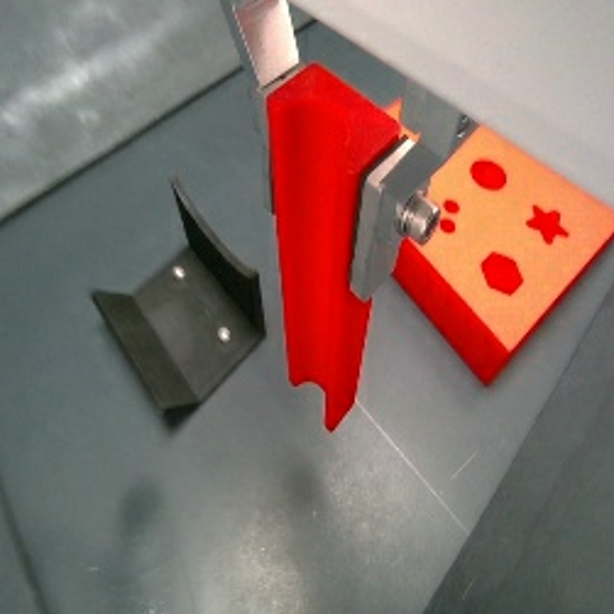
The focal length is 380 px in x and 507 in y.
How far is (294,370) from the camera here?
230 millimetres

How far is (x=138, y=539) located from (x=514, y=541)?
0.271m

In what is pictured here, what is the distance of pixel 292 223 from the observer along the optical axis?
15.9 centimetres

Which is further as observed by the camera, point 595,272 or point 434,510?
point 595,272

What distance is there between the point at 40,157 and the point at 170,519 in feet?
1.164

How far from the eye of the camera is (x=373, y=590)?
273 mm

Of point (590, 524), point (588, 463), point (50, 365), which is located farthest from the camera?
point (50, 365)

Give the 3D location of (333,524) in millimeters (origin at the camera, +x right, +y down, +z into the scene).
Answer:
(21, 125, 292)

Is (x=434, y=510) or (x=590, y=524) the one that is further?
(x=434, y=510)

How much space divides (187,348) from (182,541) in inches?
4.85

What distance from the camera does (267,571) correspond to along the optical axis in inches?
10.95

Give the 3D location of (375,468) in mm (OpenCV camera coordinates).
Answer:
(55, 98, 311)

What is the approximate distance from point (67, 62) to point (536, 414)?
575mm

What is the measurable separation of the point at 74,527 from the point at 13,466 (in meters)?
0.073

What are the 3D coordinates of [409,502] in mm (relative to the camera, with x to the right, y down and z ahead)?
(80, 115, 299)

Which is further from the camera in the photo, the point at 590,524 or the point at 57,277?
the point at 57,277

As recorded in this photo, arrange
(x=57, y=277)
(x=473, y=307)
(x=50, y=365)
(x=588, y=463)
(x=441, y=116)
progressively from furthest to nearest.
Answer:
(x=57, y=277) > (x=50, y=365) > (x=473, y=307) > (x=588, y=463) > (x=441, y=116)

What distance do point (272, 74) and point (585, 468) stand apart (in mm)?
287

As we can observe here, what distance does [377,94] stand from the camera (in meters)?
0.529

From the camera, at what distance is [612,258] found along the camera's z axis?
1.327 feet

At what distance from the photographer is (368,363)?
352mm

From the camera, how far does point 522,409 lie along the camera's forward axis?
0.332 m

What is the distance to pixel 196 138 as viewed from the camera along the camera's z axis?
0.489 m
